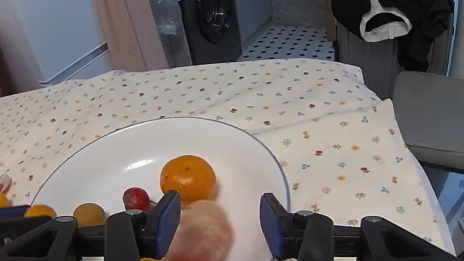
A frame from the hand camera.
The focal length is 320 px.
**Question:** For reaching the plate @ (130, 157), does the red fruit @ (135, 198) go up or down in the picture? Format: JSON
**Answer:** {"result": "up"}

**Question:** Assess: is the larger round orange mandarin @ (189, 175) narrow enough for a finger spread of 30 mm? Format: JSON
**Answer:** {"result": false}

**Question:** Which lateral direction should the plate @ (130, 157) be displaced in so that it is horizontally centred in the frame, the camera remaining stationary? Format: JSON
**Answer:** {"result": "right"}

**Question:** Which 3D move takes the larger round orange mandarin @ (189, 175) to the red fruit @ (135, 198), stated as camera left/right, up/down and forward/back distances? (in mm) Positive means right and up and forward. Format: JSON
**Answer:** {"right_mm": -42, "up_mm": -19, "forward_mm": 3}

